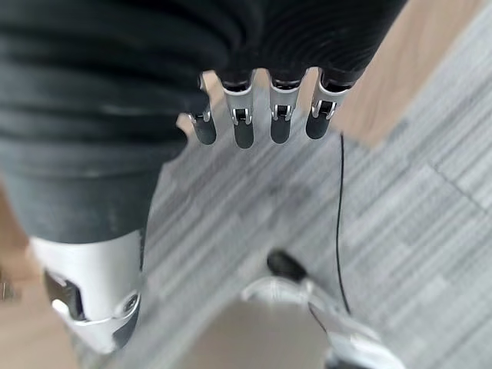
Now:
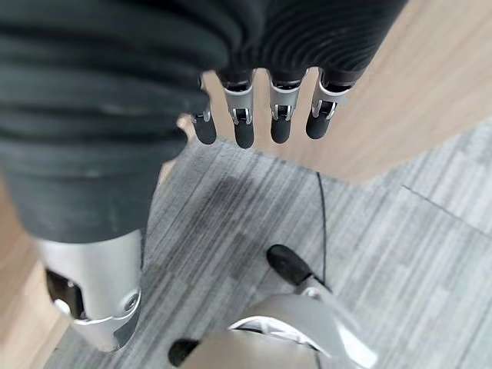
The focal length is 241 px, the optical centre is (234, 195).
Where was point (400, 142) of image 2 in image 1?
[395, 85]
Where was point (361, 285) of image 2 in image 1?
[354, 251]
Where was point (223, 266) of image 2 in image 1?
[229, 202]
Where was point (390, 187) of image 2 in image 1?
[414, 162]
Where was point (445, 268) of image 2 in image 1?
[452, 258]
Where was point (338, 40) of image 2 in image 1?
on the gripper
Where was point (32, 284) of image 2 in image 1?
hidden
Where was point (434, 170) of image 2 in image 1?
[470, 155]
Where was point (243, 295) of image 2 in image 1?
[240, 231]
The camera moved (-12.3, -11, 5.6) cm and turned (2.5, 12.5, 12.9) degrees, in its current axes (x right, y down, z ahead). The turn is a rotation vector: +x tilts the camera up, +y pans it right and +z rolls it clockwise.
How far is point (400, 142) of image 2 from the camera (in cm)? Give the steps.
Match in image 1: (395, 85)
Lens distortion: small
Corrected for the turn = (395, 85) rotated by (-2.5, -12.5, -12.9) degrees = (303, 84)
Shift in x = 303 - 400 = -97 px
Pixels from centre = 303 - 234 = 69 px
Depth = (focal length * move right - pixels from centre * move ahead) / shift = (241 * (-12.3) - 69 * 5.6) / (-97) = (-2964.3 - 386.4) / (-97) = -3350.7 / (-97) = 34.5 cm
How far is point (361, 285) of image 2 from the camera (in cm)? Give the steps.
Match in image 1: (354, 251)
Lens distortion: small
Corrected for the turn = (354, 251) rotated by (-2.5, -12.5, -12.9) degrees = (305, 236)
Shift in x = 305 - 361 = -56 px
Pixels from centre = 305 - 234 = 71 px
Depth = (focal length * move right - pixels from centre * move ahead) / shift = (241 * (-12.3) - 71 * 5.6) / (-56) = (-2964.3 - 397.6) / (-56) = -3361.9 / (-56) = 60.0 cm
